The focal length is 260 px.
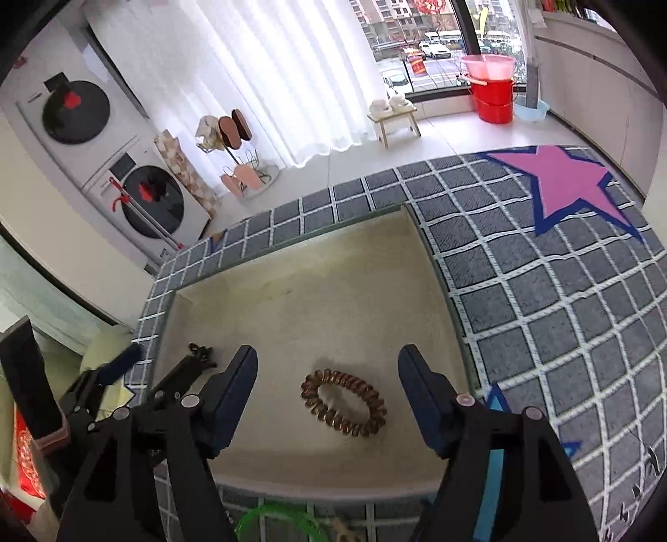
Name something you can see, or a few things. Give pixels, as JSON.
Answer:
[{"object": "green ring", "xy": [271, 516]}, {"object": "brown spiral hair tie", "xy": [342, 402]}]

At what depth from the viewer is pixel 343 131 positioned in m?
1.491

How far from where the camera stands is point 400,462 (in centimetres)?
12.7

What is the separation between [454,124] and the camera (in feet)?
4.170

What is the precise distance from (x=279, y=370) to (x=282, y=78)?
165.3 centimetres

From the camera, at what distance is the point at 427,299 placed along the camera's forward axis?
7.27 inches

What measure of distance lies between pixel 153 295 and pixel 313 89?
1.509m

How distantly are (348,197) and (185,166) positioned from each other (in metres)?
1.684

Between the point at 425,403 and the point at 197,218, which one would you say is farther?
the point at 197,218

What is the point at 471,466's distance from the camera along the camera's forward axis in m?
0.044

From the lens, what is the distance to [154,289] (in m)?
0.383

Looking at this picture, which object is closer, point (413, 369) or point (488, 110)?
point (413, 369)

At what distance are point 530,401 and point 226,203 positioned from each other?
2.031m

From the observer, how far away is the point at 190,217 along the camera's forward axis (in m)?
1.545

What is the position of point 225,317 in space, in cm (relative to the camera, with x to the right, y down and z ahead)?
(-11.0, 3.5, 26.1)

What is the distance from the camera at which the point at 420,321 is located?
0.177 meters

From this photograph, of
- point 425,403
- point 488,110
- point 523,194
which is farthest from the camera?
point 488,110

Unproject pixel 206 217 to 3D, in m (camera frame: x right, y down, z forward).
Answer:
(-0.877, -0.491, 1.677)
